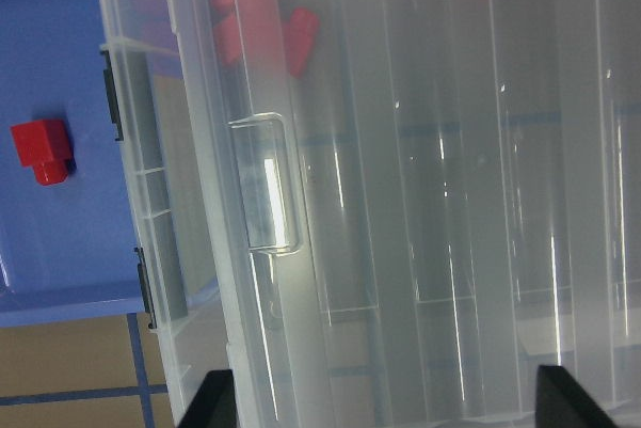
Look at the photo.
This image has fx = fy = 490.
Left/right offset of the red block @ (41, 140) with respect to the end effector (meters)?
Just about 0.281 meters left.
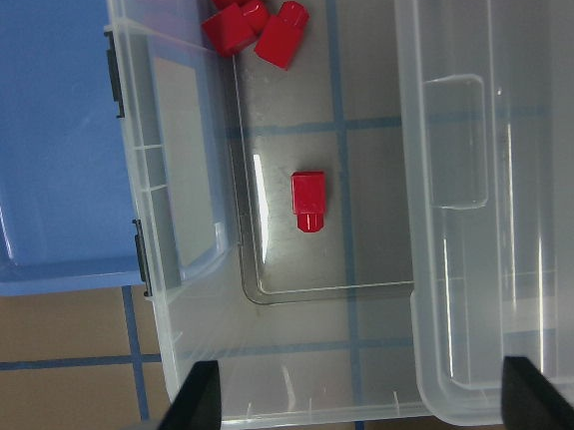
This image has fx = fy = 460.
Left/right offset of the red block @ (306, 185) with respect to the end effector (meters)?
Just about 0.029 meters left.
